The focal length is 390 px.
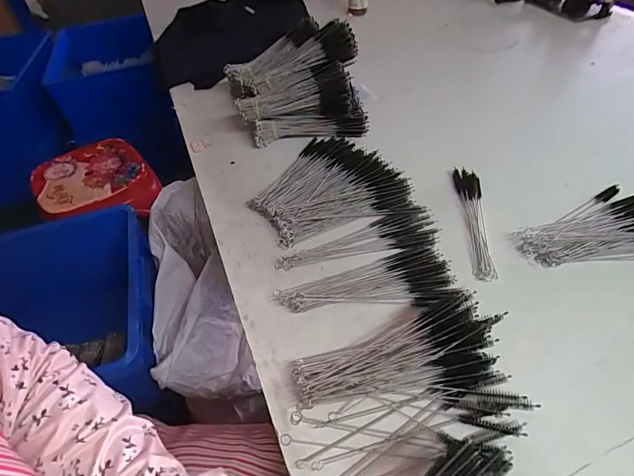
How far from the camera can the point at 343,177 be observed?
589 mm

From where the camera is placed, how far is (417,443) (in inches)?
14.04

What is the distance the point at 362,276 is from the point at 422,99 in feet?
1.833

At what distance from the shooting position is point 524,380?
0.383m

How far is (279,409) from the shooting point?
38.7 cm

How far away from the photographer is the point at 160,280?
0.829 meters

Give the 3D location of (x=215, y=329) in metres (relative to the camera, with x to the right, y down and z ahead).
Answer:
(-0.195, 0.174, 0.743)

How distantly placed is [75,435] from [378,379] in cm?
25.7

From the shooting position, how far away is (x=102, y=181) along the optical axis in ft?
3.317

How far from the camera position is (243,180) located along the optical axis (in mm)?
640

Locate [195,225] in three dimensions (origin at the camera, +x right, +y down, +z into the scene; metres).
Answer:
(-0.290, -0.029, 0.928)

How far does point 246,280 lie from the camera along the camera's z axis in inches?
19.73

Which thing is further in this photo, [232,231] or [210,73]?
[210,73]

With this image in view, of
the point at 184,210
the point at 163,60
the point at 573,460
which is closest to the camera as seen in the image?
the point at 573,460

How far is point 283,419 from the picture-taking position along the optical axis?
38.1 centimetres

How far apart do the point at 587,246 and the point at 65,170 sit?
1.189 meters

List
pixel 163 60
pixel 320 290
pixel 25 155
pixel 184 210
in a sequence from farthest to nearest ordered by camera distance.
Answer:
pixel 25 155
pixel 163 60
pixel 184 210
pixel 320 290

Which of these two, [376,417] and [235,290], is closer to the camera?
[376,417]

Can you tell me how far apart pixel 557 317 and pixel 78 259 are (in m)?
0.978

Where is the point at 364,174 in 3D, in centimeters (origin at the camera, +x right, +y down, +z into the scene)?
(7.2, -9.6, 58.8)

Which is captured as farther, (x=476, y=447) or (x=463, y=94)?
(x=463, y=94)

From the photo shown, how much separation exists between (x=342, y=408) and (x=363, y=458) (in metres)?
0.046

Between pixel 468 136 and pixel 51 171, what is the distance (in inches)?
43.29
